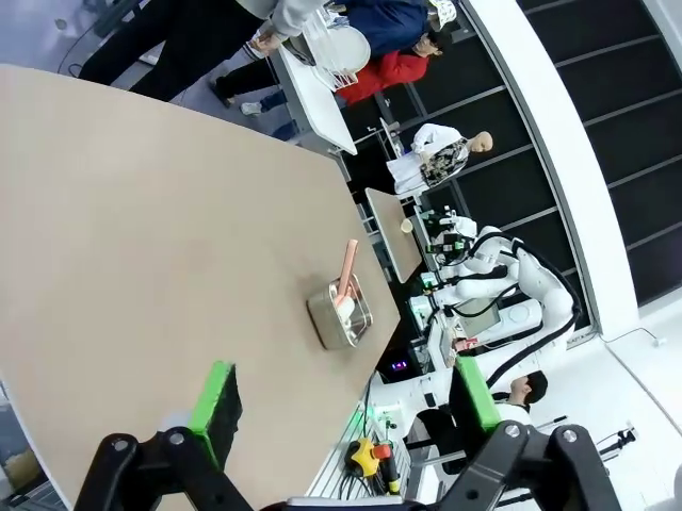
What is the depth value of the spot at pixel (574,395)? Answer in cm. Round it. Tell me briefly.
The spot at pixel (574,395) appears at a camera distance of 320 cm.
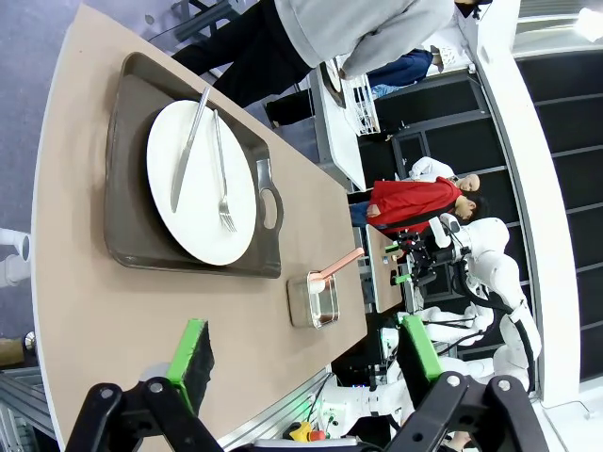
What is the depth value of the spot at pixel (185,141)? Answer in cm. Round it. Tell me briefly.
The spot at pixel (185,141) appears at a camera distance of 47 cm.
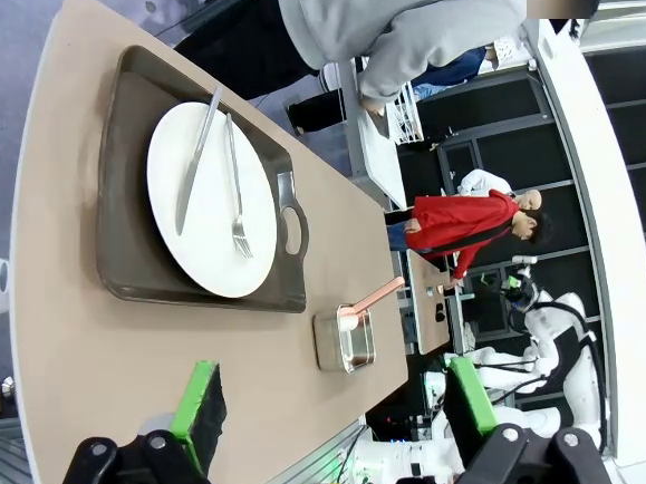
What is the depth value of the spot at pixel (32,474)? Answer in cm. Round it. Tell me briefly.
The spot at pixel (32,474) appears at a camera distance of 22 cm.
